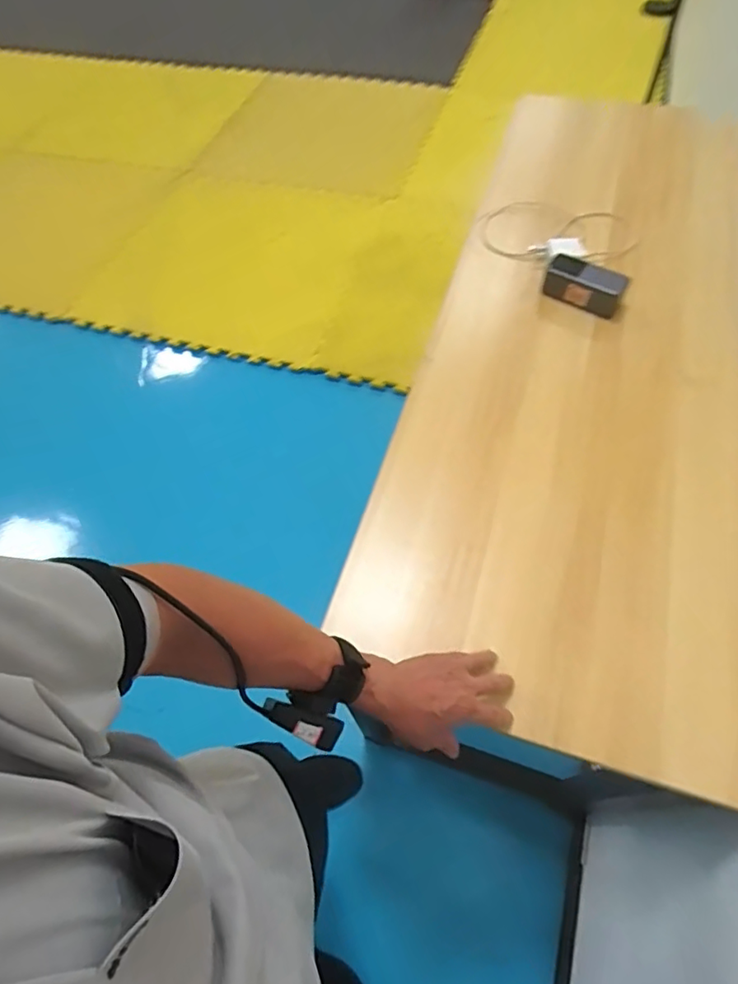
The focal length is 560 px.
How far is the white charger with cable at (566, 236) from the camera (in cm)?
100.8
